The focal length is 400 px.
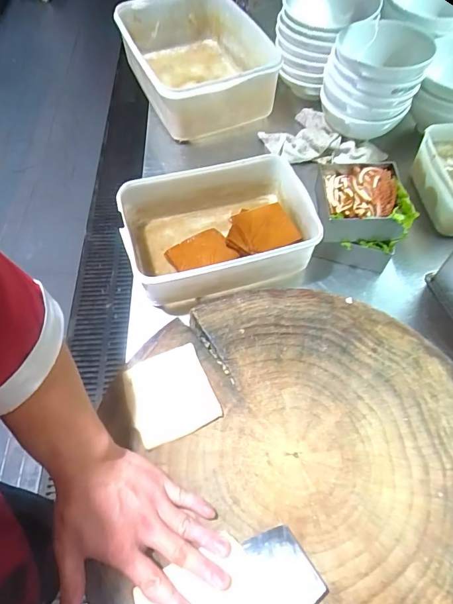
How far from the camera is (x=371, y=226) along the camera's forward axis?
62.0 cm

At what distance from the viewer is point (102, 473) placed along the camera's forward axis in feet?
1.261

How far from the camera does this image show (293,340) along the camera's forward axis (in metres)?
0.519

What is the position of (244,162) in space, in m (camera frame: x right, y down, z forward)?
(0.031, -0.238, 0.688)

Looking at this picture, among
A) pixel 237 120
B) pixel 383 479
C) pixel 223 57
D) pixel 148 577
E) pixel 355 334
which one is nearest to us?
pixel 148 577

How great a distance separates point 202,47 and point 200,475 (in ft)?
3.427

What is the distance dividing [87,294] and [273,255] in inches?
48.75

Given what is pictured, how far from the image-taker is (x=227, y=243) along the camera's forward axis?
2.221 feet

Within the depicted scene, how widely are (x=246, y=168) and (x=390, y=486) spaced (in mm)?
521

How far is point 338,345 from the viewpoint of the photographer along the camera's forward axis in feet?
1.686

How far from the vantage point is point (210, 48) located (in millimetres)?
1045

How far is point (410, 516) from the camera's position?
0.418 metres

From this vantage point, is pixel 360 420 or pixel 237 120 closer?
pixel 360 420

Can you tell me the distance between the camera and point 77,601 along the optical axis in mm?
361

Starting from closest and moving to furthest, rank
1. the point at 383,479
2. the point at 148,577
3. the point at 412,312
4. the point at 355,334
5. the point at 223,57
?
the point at 148,577
the point at 383,479
the point at 355,334
the point at 412,312
the point at 223,57

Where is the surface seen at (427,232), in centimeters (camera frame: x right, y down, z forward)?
(37.2, -12.9, 74.6)

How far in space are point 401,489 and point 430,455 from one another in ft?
0.167

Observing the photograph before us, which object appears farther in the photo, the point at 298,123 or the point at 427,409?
the point at 298,123

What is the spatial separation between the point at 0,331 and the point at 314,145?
70.5cm

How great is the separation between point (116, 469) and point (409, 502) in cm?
30.4

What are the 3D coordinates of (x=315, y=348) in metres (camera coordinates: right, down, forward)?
(0.114, 0.059, 0.515)

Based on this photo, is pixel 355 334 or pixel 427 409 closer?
pixel 427 409

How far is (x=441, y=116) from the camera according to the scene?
0.831 meters
